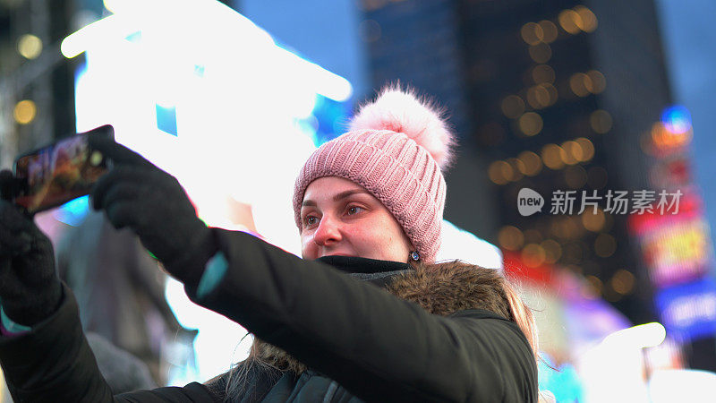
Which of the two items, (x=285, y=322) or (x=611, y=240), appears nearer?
(x=285, y=322)

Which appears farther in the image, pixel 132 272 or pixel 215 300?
pixel 132 272

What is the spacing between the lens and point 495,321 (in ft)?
4.75

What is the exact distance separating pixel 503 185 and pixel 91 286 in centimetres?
7698

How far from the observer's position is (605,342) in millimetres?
13500

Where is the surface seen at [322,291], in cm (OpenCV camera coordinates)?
(-5, 13, 101)

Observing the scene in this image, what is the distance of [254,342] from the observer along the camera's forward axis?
2016 millimetres

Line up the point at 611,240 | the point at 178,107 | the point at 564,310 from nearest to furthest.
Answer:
the point at 178,107, the point at 564,310, the point at 611,240

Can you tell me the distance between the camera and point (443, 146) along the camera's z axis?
292cm

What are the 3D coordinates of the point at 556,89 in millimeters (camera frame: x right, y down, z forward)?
(22433, -12710, 79125)

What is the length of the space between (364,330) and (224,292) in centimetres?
21

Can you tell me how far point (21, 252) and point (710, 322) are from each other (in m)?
84.0

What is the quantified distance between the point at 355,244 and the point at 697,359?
8313 cm

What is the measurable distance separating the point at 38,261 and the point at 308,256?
1.01 m

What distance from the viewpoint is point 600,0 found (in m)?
79.8

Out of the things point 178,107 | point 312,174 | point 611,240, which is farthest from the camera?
point 611,240

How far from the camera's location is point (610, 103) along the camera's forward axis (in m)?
75.9

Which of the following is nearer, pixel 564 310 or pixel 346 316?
pixel 346 316

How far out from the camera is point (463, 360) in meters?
1.08

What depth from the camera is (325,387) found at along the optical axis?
1.60 metres

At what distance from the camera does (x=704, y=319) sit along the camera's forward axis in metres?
73.8

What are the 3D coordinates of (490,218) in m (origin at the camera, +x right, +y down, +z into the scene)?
(4.50, 0.59, 23.83)

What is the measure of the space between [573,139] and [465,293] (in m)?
80.2
